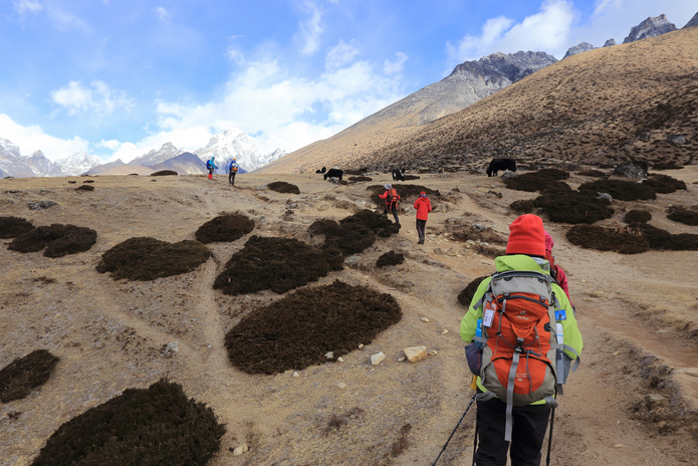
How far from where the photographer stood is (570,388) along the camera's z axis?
6948 mm

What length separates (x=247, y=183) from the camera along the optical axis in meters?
33.1

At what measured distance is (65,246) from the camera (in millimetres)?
15573

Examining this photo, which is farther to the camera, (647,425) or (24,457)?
(24,457)

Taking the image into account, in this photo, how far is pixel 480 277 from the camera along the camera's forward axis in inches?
528

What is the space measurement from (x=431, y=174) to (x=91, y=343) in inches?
1560

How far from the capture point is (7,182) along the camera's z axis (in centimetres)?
2479

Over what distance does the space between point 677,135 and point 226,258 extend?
176ft

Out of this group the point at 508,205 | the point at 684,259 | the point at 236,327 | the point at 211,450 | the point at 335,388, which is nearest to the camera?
the point at 211,450

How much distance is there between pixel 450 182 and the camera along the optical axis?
3139cm

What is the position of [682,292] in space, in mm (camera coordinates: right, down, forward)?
(8993, 1614, 10120)

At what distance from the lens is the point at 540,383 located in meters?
3.55

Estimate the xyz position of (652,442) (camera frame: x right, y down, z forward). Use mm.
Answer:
(4109, 2840, 5108)

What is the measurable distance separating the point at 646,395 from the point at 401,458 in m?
4.05

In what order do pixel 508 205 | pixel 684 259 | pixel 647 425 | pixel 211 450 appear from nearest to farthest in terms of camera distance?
pixel 647 425 < pixel 211 450 < pixel 684 259 < pixel 508 205

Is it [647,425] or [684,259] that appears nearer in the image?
[647,425]

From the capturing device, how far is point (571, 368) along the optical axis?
4.24m

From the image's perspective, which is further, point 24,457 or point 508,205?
point 508,205

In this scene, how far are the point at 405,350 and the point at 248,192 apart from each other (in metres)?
22.8

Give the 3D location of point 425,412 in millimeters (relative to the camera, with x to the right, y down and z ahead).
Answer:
(1420, 3353, 7037)

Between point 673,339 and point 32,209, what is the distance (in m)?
26.2

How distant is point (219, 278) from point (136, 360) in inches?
160

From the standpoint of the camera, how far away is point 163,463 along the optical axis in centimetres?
617
